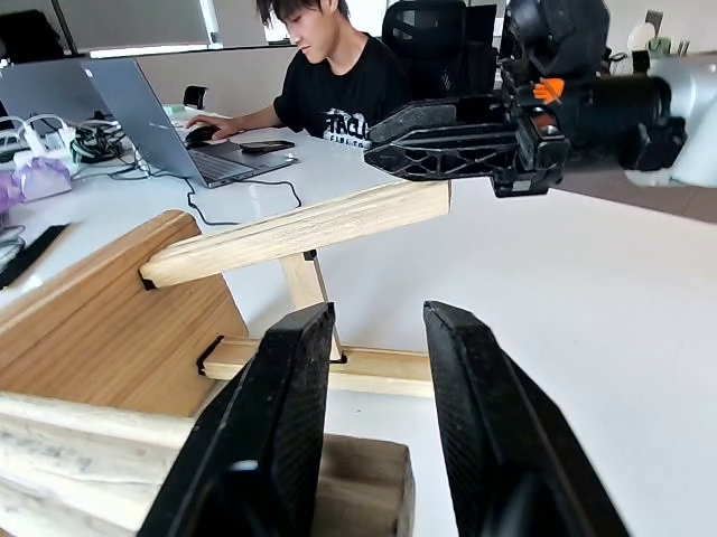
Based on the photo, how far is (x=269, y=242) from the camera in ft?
0.659

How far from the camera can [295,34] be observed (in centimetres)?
81.7

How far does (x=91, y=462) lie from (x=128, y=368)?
109 mm

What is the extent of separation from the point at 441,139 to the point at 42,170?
0.850m

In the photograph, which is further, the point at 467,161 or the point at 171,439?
the point at 467,161

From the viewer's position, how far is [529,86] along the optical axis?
161 mm

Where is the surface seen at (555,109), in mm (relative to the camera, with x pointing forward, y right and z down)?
(158, 86, -84)

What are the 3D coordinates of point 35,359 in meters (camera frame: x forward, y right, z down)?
(0.144, -0.142, 0.030)

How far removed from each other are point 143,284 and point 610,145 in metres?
0.261

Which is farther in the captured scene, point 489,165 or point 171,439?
point 489,165

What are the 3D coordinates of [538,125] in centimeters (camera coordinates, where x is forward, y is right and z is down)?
(15.7, 7.8, -7.5)

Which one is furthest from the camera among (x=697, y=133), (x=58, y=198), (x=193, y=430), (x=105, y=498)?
(x=58, y=198)

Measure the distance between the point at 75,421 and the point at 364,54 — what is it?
39.76 inches

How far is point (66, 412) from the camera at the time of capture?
0.337ft

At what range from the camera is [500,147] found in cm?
16.9

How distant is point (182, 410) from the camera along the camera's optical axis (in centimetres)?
22.2

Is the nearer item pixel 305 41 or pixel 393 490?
pixel 393 490

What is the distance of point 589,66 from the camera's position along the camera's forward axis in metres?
0.154

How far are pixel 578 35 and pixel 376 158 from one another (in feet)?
0.334

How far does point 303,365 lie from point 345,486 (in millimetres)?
28

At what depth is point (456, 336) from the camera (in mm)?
73

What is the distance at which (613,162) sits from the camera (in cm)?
17.7

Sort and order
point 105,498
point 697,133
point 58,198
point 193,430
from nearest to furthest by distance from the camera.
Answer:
point 193,430
point 105,498
point 697,133
point 58,198
